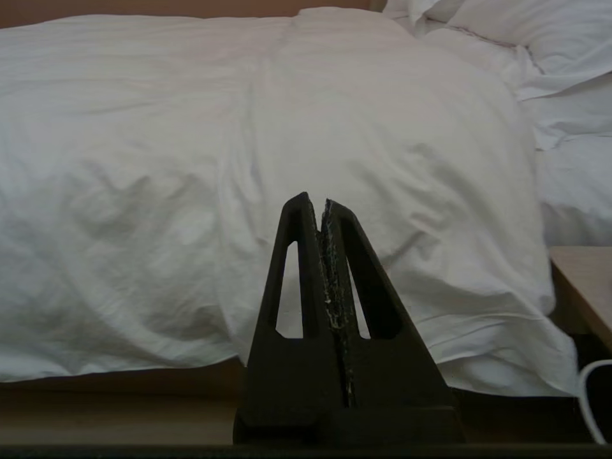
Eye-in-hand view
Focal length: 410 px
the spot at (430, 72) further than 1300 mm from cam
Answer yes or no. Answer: no
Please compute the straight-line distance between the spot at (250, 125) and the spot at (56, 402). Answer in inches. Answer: approx 28.6 in
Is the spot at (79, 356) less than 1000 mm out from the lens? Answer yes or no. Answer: yes
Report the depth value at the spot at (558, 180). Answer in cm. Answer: The depth is 54.0 cm.
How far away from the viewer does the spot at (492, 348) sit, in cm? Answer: The spot at (492, 348) sits about 45.8 cm away.
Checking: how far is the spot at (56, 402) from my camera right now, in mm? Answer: About 832 mm.
